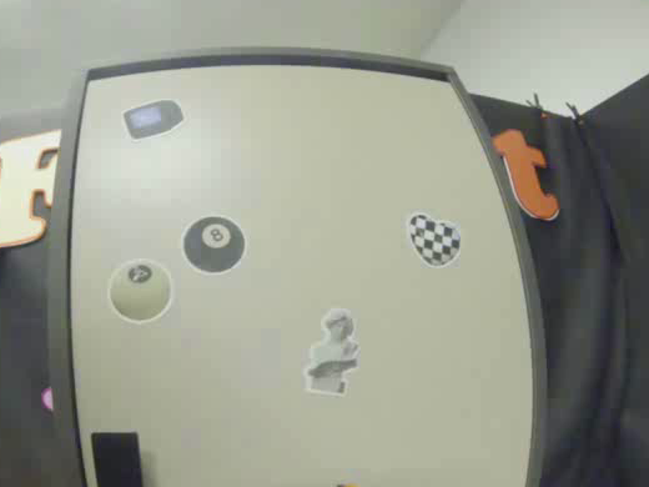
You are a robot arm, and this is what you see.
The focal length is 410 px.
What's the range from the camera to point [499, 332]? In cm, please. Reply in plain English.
The camera is 27.9 cm from point [499, 332].

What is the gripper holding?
nothing visible

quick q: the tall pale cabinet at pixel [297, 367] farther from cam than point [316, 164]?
No

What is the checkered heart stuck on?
the large pale panel

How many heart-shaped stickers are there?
There is one heart-shaped sticker.

